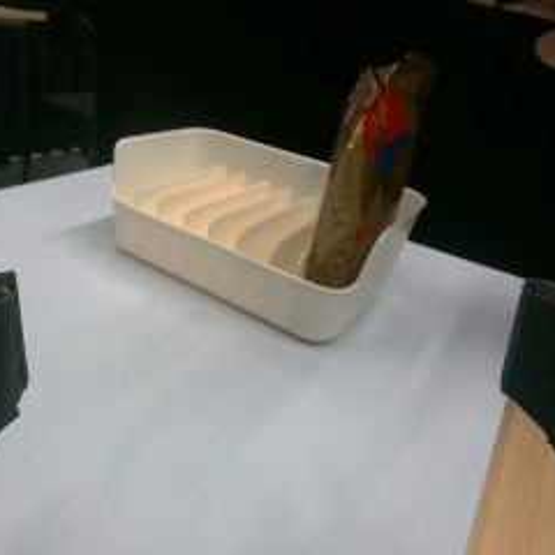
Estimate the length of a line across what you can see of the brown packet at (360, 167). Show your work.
Physical size: about 5.2 cm
Edges: (332, 160), (406, 180)
Size in pixels = sqrt((406 - 332)^2 + (180 - 160)^2) = 77 px
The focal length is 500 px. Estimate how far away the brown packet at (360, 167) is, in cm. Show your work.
Depth = focal length * physical size / size in pixels = 500 * 5.2 / 77 = 33.8 cm
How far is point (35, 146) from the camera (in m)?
2.52
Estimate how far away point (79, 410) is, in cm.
27.4
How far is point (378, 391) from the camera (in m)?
0.32
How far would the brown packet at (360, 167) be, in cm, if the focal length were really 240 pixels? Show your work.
Depth = focal length * physical size / size in pixels = 240 * 5.2 / 77 = 16.2 cm
